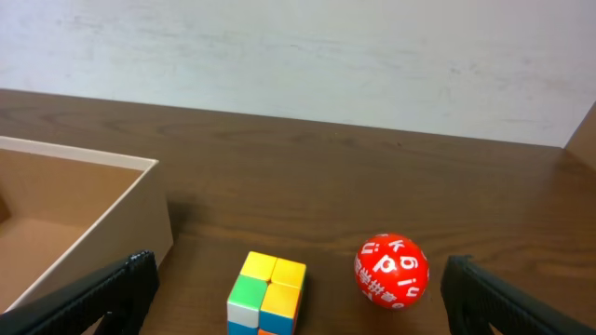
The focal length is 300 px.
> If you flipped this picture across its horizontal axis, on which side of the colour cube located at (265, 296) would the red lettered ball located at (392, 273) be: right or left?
right
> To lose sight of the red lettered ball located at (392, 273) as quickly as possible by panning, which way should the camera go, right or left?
left
